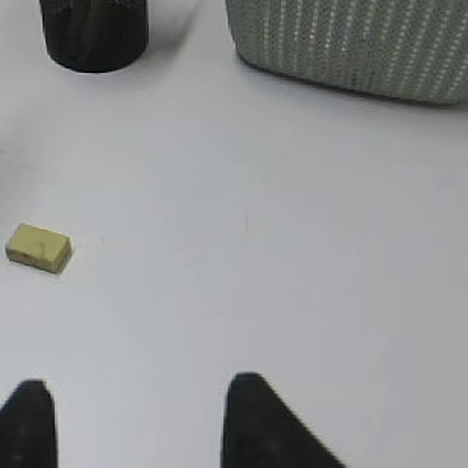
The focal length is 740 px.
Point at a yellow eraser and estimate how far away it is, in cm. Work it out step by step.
Position in the image: (35, 248)
Edges: (11, 240), (69, 257)
Size in pixels = sqrt((69 - 11)^2 + (257 - 240)^2) = 60 px
Actual size ≈ 3.4 cm
Distance = focal length * actual size / size in pixels = 740 * 3.4 / 60 = 41.9 cm
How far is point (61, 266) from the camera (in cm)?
42.5
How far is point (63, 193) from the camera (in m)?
0.461
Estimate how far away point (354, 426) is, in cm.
36.0
